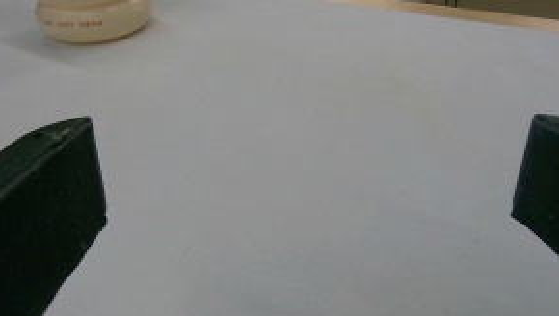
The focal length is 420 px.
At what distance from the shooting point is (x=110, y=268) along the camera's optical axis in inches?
6.80

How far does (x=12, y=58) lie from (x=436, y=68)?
13.50 inches

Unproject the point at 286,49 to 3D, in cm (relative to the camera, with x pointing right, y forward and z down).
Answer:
(0.6, 34.5, -9.1)

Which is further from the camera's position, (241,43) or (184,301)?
(241,43)

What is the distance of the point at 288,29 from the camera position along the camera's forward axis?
379 mm

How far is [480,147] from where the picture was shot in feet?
0.746

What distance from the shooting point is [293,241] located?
18.0 cm

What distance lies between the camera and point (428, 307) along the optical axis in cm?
15.3

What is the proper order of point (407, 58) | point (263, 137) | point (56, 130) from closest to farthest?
point (56, 130), point (263, 137), point (407, 58)

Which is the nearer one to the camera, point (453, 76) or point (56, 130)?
point (56, 130)

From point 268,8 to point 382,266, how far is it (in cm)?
33.5

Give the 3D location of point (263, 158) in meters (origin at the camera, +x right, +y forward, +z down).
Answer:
(-0.009, 0.227, 0.000)

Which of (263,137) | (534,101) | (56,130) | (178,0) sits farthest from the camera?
(178,0)

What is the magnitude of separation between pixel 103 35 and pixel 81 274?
25.3cm

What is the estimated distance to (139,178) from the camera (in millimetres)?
218

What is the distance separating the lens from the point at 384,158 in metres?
0.223

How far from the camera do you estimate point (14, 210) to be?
0.200 feet

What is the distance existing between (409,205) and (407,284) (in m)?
0.044

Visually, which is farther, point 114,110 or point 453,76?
point 453,76

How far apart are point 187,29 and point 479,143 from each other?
0.913 ft

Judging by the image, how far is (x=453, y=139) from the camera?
235 millimetres

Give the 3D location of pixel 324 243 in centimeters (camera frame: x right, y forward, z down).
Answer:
(1.9, 17.9, 3.6)

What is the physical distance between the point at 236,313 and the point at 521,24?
1.301ft
